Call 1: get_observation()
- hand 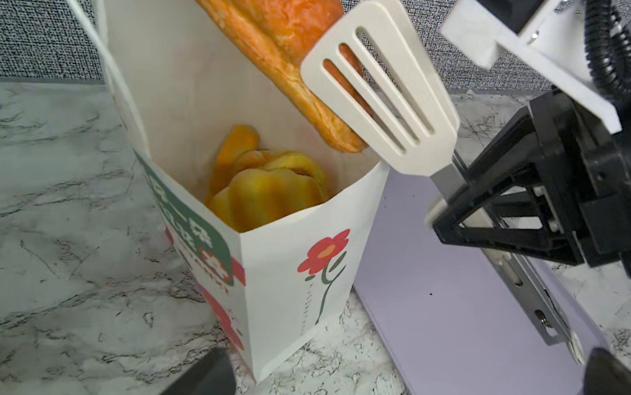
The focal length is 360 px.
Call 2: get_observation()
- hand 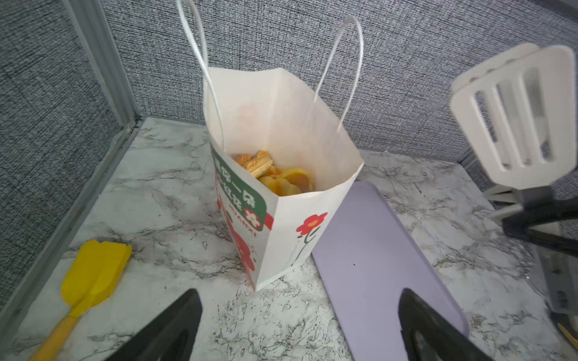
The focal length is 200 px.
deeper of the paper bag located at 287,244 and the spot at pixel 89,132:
spot at pixel 89,132
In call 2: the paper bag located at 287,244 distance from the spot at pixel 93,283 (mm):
310
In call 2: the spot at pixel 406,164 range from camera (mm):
714
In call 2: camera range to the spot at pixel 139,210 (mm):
394
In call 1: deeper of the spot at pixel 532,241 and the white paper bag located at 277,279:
white paper bag located at 277,279
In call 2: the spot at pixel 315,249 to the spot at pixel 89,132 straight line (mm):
561
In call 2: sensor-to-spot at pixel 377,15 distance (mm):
474
